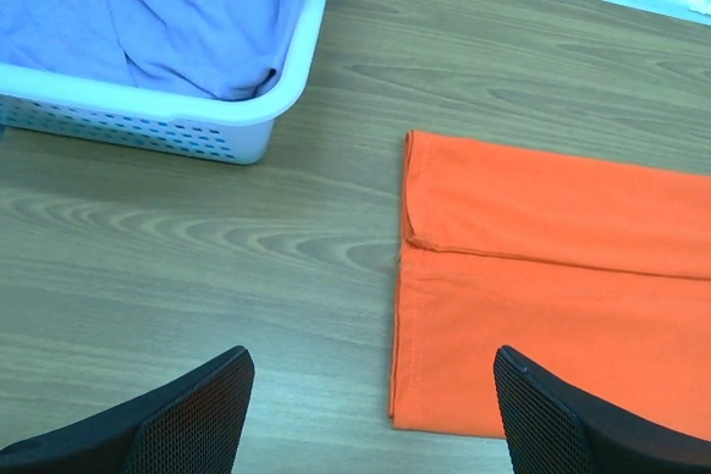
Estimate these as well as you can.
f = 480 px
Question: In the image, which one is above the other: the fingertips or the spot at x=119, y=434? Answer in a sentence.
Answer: The fingertips appear above the spot at x=119, y=434 in the image.

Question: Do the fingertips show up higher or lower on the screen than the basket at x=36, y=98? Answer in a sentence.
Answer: In the photo, the fingertips appear lower than the basket at x=36, y=98.

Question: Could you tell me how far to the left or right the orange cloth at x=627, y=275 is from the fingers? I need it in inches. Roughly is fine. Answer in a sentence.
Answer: The horizontal offset in the image from the tool tip to the orange cloth at x=627, y=275 is 8 in to the right.

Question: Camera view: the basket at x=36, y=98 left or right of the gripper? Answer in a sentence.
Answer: The side of the gripper that the basket at x=36, y=98 is on is the left.

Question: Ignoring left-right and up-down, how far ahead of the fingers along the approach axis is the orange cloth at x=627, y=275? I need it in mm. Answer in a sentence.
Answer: To be level with the orange cloth at x=627, y=275, the gripper must still advance 166 mm.

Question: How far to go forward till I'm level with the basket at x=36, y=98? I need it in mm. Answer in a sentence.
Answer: The forward offset of the basket at x=36, y=98 from the gripper's fingertips along the tool axis is 153 mm.

